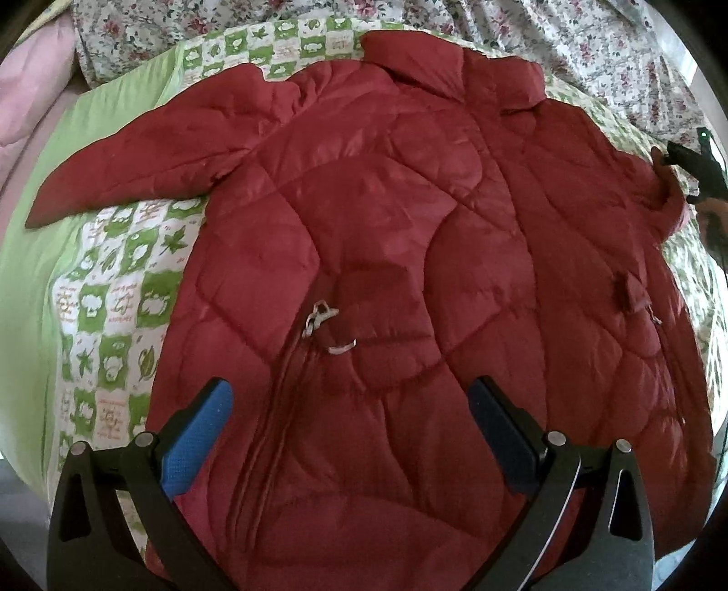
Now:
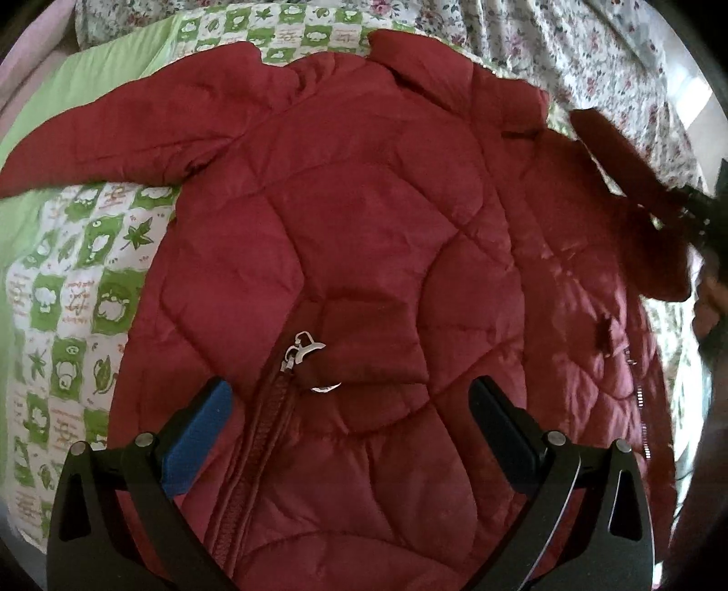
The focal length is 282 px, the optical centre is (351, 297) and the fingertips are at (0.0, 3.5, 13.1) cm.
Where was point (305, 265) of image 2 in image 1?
[319, 246]
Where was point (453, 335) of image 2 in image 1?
[461, 298]
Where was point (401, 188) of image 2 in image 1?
[400, 172]
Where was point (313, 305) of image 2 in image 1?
[328, 279]
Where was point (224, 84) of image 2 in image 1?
[234, 104]
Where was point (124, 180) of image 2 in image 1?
[156, 197]
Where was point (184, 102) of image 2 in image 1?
[201, 124]
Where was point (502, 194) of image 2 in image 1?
[503, 167]
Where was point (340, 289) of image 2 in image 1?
[350, 263]
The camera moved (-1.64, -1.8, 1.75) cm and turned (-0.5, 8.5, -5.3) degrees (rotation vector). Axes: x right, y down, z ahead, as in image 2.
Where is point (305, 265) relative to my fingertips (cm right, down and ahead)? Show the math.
In image 1: (319, 246)
Lens distortion: small
With the camera's turn undone = (319, 246) rotated by (0.5, -8.5, 5.3) degrees = (281, 237)
Disparity in y = 237 - 265 = -28 px
Pixels from centre = 237 - 297 = -60 px
Depth = (focal length * move down - pixels from centre * move ahead) / disparity = (282 * (-1.8) - (-60) * 1.75) / (-28) = (-507.6 - (-105)) / (-28) = -402.6 / (-28) = 14.4 cm
Right of the camera = (x - centre x) * depth / focal length = (305 - 351) * 14.4 / 282 = -2.3 cm
Down from the camera = (y - centre y) * depth / focal length = (265 - 297) * 14.4 / 282 = -1.6 cm
From the fingertips = (right, down, depth) - fingertips = (-2.3, -1.6, 14.4) - (0.0, 3.5, 13.1) = (-2.3, -5.1, 1.3) cm
Between the fingers? no
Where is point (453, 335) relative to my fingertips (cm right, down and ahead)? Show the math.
In image 1: (461, 298)
Lens distortion: small
With the camera's turn undone = (461, 298) rotated by (0.5, -8.5, 5.3) degrees = (415, 303)
Disparity in x = 415 - 453 = -38 px
Pixels from centre = 415 - 351 = 64 px
Depth = (focal length * move right - pixels from centre * move ahead) / disparity = (282 * (-1.64) - 64 * 1.75) / (-38) = (-462.48 - 112) / (-38) = -574.48 / (-38) = 15.1 cm
Right of the camera ~ 5.8 cm
Down from the camera ~ 2.2 cm
From the fingertips = (right, down, depth) - fingertips = (5.8, 2.2, 15.1) - (0.0, 3.5, 13.1) = (5.8, -1.3, 2.0) cm
Between the fingers? no
